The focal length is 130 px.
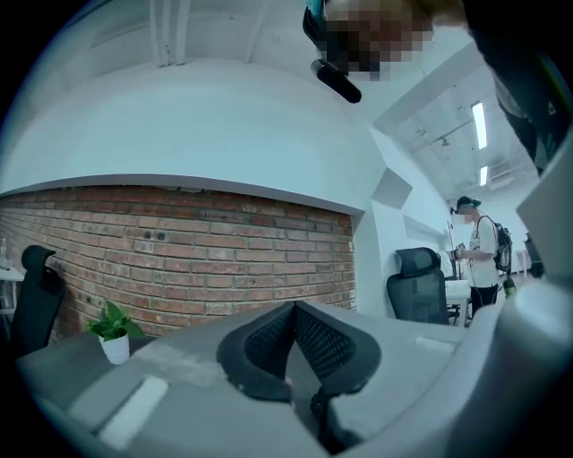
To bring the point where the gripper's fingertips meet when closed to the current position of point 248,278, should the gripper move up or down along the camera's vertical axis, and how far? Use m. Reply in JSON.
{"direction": "down", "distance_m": 0.157}

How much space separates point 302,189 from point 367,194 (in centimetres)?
44.2

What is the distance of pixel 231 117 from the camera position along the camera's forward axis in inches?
22.13

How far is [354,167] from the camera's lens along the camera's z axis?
83.0 centimetres

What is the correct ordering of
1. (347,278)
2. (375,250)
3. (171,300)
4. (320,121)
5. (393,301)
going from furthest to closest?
(320,121) → (347,278) → (375,250) → (393,301) → (171,300)

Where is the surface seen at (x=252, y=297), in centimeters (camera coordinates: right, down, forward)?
(-15.6, 29.3, 54.4)

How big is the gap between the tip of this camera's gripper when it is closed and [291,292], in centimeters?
55.8

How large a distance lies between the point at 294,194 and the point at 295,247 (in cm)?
26.0

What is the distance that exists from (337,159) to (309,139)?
0.216 metres

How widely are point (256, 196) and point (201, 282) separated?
0.471 meters

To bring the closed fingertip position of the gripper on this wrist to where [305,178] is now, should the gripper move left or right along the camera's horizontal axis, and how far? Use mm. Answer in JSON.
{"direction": "right", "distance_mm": 76}

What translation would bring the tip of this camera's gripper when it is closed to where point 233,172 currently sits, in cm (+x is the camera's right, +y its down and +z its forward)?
(-23.4, -29.3, 39.2)

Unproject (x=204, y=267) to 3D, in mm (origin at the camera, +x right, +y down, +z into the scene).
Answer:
(-351, 156, 500)

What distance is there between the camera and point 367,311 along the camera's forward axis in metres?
0.646

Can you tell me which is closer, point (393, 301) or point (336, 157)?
point (393, 301)

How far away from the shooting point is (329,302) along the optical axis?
2.203 ft

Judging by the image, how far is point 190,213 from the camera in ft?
1.714

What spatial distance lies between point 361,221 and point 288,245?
19.18 inches

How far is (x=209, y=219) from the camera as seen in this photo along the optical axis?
55.2 cm

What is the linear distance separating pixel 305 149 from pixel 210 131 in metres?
0.504

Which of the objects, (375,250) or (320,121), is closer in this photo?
(375,250)

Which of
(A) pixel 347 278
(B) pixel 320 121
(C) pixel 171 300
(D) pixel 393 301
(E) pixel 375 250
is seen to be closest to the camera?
(C) pixel 171 300

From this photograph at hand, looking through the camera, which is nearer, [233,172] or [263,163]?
[233,172]

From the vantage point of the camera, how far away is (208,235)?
0.535 meters

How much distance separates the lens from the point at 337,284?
2.346 ft

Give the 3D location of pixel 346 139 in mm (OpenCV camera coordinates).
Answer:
(459, -728, 913)

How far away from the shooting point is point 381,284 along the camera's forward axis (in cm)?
60.3
